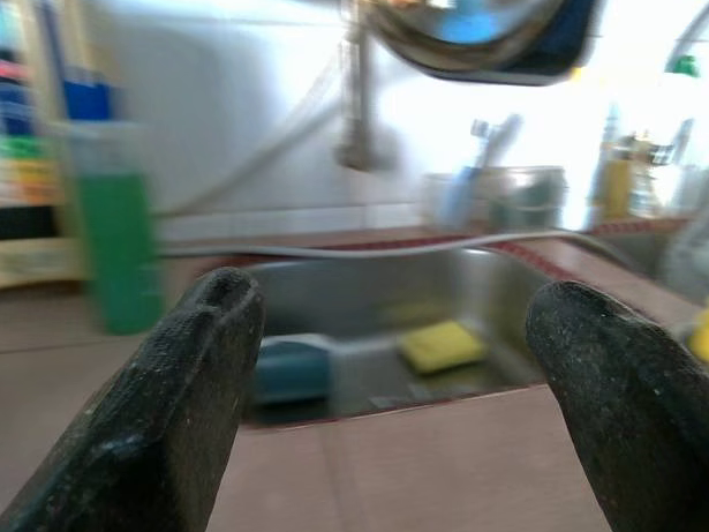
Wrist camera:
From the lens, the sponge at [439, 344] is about 0.634 metres away.
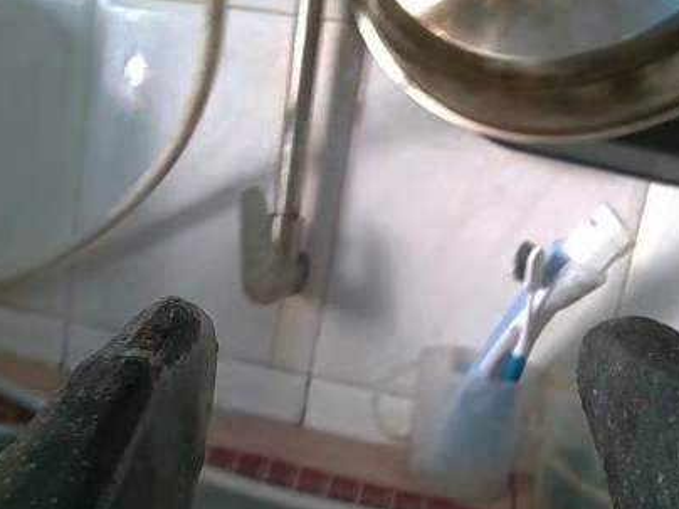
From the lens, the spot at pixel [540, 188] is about 0.438 metres away.
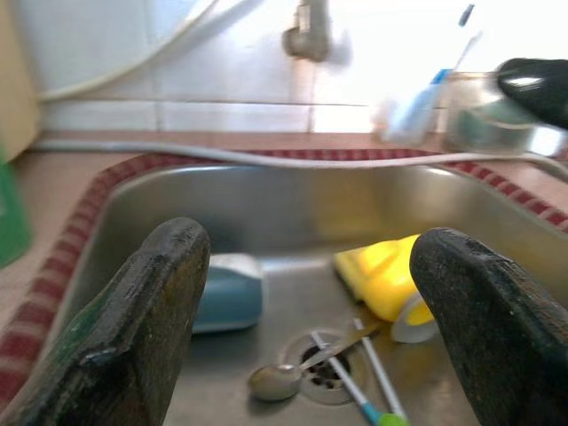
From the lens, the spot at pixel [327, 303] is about 0.425 metres away.
